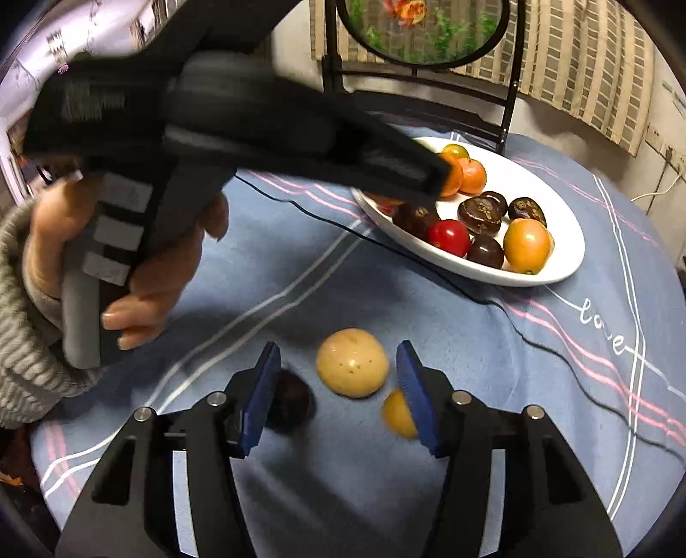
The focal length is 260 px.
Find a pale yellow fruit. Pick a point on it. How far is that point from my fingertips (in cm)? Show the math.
Where the fingertips would meet: pixel (342, 353), depth ≈ 12.9 cm
Pale yellow fruit: pixel (351, 359), depth ≈ 12.4 cm
Ahead = object depth - fingertip depth = 12.4 - 12.9 = -0.5 cm
Right of the fingertips ≈ 0.4 cm
Down from the fingertips ≈ 0.2 cm
Distance = sqrt(ahead^2 + right^2 + down^2) = sqrt((-0.5)^2 + 0.4^2 + 0.2^2) = 0.7 cm
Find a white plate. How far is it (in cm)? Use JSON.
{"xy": [508, 179], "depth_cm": 27.1}
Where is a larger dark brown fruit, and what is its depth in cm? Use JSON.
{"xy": [479, 213], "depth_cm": 20.5}
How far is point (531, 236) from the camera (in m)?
0.144
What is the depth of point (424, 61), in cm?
31.1
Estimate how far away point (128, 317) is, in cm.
8.1
